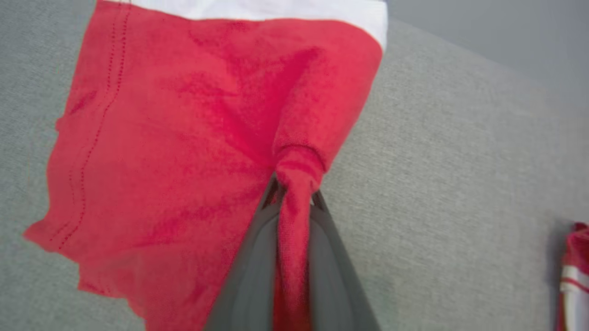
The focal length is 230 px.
Of the garment at column 183, row 138 and the surface at column 480, row 70, the one sitting further away is the surface at column 480, row 70.
Going straight from the garment at column 183, row 138 to the surface at column 501, row 218 covers 22 cm.
The z-distance from the camera to the surface at column 179, row 194 is 13 cm.
From the look of it, the surface at column 92, row 154 is 13 cm from the camera.
The surface at column 424, row 250 appears at a camera distance of 14 cm.
